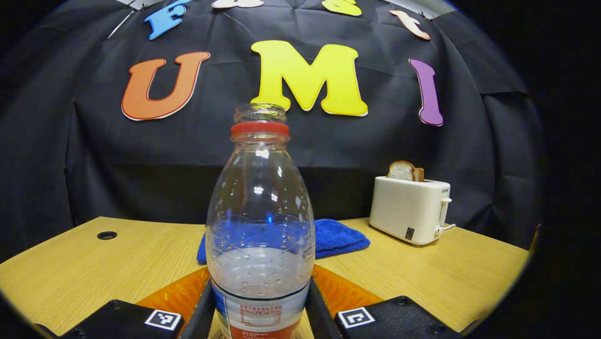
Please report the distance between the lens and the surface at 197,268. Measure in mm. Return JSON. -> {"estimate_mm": 247}
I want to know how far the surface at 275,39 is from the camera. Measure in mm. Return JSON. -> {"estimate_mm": 491}
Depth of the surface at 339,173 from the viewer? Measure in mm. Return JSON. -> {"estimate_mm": 526}
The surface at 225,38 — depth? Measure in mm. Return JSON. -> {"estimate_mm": 470}
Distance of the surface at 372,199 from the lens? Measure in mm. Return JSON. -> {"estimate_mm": 528}
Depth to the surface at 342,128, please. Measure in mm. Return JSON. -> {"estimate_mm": 529}
